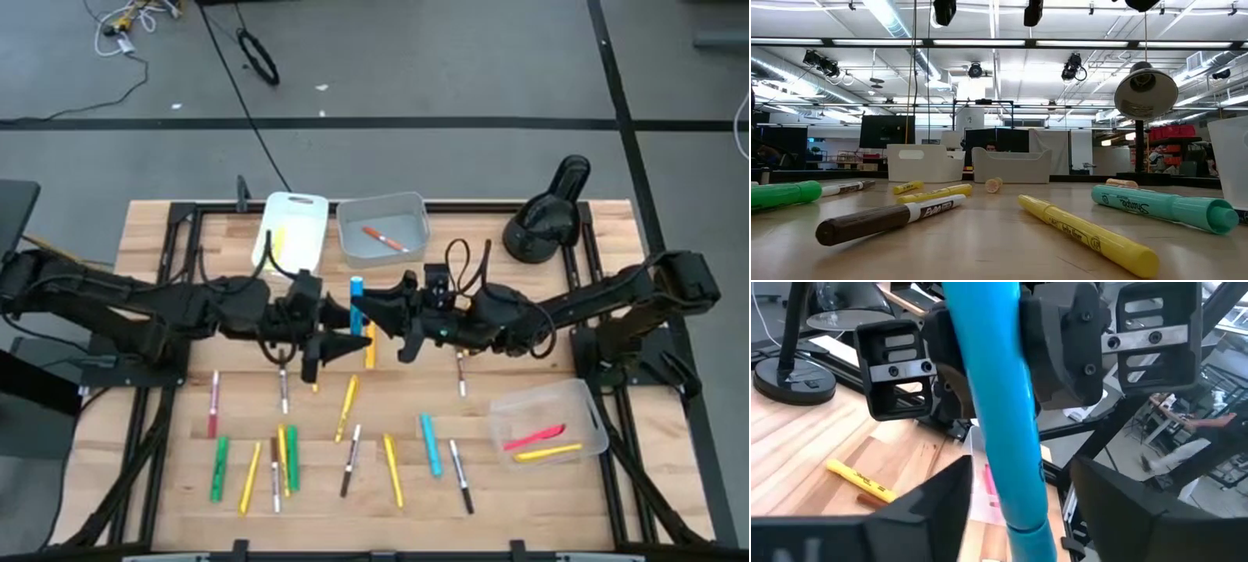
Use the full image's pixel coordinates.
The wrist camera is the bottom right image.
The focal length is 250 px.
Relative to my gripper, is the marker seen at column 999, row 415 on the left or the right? Left.
